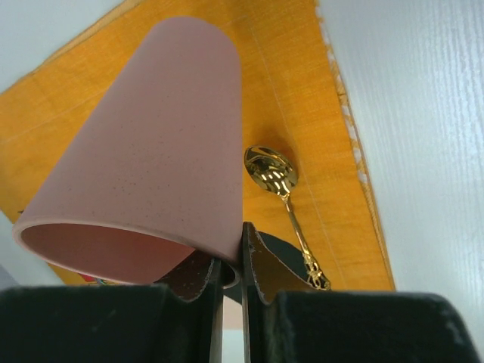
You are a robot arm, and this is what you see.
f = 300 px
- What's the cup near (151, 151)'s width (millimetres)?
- 77 mm
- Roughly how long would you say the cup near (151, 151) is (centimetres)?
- 13.0 cm
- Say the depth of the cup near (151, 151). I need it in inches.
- 4.1 in
